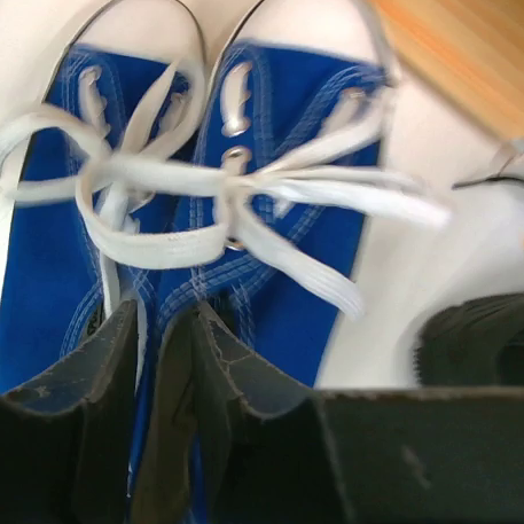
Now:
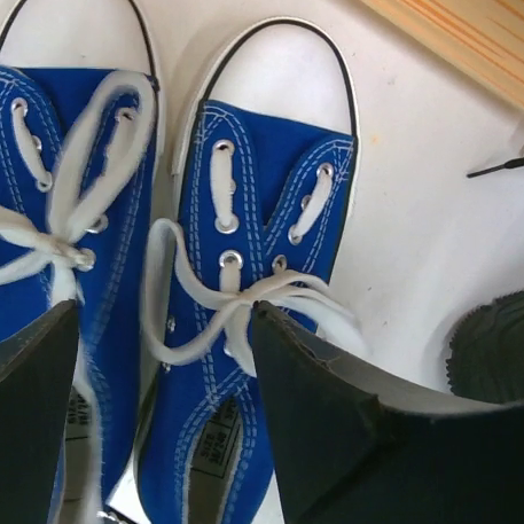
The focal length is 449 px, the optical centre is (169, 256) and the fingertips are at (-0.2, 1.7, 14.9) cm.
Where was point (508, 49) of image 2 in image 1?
[491, 84]
